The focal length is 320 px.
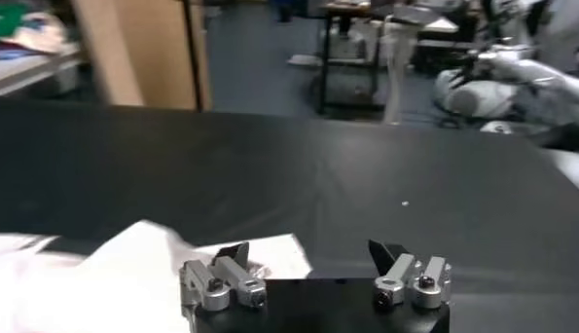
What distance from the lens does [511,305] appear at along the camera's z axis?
286 millimetres

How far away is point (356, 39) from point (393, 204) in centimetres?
352.3

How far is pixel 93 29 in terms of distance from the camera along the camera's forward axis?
40.00 inches

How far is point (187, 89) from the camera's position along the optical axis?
1960mm

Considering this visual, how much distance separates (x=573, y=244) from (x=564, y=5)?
140.7 cm

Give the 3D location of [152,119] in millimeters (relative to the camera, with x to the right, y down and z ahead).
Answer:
(-246, -84, 578)

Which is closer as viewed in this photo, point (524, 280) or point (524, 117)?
point (524, 280)

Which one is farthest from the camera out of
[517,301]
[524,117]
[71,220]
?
[524,117]

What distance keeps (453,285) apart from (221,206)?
26.6 centimetres

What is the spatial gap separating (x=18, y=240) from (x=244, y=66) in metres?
3.25

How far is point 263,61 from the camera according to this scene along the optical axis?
3.53 meters

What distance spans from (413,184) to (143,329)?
353 millimetres

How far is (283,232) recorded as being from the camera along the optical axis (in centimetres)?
35.9

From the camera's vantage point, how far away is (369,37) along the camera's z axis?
352.1 cm

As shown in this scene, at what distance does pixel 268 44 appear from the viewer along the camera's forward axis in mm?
4148

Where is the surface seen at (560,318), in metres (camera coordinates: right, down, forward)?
(0.240, 0.135, 0.275)

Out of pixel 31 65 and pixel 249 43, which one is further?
pixel 249 43

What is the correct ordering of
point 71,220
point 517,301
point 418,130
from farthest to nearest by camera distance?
point 418,130 → point 71,220 → point 517,301

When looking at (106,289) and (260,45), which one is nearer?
(106,289)

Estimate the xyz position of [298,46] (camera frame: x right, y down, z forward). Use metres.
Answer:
(0.113, -1.530, 4.104)

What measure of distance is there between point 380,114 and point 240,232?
2.27 m

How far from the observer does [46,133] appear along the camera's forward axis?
0.53 m

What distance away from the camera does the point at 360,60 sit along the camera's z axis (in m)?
3.48
